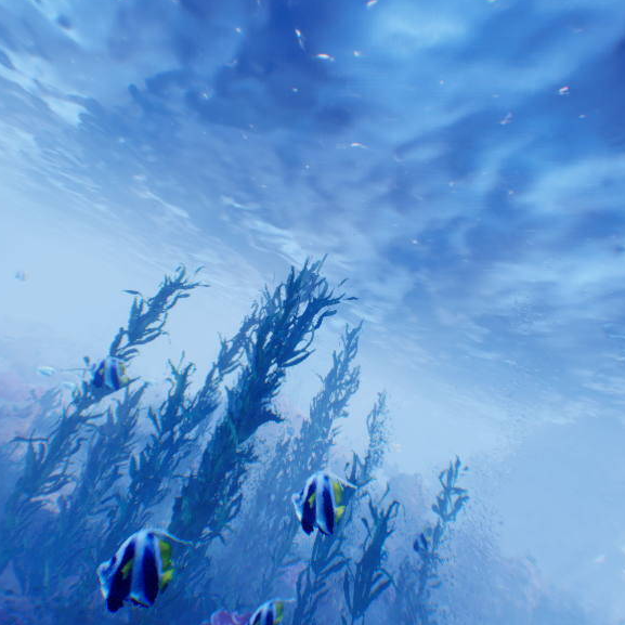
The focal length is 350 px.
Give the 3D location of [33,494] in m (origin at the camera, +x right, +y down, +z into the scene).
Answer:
(-5.51, 3.58, 7.01)

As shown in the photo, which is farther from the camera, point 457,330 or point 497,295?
point 457,330

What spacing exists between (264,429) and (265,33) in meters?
20.8

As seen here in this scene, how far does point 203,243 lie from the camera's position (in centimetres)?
2396

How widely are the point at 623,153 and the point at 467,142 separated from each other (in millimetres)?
3018

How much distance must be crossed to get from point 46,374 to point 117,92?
10.9 m

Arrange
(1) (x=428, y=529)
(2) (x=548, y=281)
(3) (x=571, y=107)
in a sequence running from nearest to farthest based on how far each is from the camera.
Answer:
(3) (x=571, y=107)
(1) (x=428, y=529)
(2) (x=548, y=281)

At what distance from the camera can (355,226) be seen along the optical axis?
13731mm

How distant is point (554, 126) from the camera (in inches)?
273

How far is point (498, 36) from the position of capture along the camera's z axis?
233 inches

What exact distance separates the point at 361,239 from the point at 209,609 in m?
12.3

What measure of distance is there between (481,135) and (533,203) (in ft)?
8.34

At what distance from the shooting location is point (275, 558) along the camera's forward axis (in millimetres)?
8408

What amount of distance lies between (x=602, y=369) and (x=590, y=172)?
13214 millimetres

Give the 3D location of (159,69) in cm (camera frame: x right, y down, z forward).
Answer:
(-450, -716, 1015)

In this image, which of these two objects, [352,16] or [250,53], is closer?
[352,16]

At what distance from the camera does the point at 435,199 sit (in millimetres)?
10382

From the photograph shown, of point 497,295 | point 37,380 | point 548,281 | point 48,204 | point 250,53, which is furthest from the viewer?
point 48,204

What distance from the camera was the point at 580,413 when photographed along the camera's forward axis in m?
24.5

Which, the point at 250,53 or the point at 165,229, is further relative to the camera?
the point at 165,229

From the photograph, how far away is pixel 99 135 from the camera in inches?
615

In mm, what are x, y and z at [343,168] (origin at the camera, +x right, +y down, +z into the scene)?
(990, -4541, 10797)

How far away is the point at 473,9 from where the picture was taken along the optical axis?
571 centimetres
